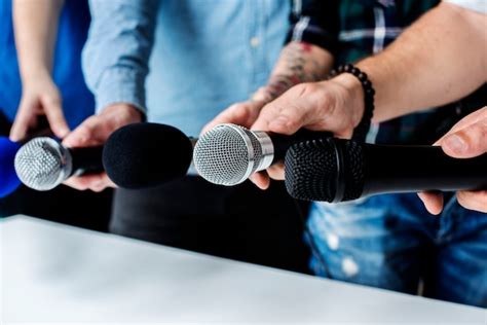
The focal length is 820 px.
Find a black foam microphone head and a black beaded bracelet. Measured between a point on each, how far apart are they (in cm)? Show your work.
Black foam microphone head: pixel (146, 155), depth ≈ 70.9 cm
Black beaded bracelet: pixel (367, 99), depth ≈ 78.5 cm
Offset across the image ≈ 21.0 cm
Depth offset = 78.5 - 70.9 = 7.6 cm
Distance = √(offset across the image² + depth offset²) = √(21.0² + 7.6²) = 22.3 cm
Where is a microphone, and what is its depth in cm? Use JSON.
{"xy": [241, 152], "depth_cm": 64.2}
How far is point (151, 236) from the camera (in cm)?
105.8
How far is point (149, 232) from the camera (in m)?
1.059
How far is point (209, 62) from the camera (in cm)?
96.9
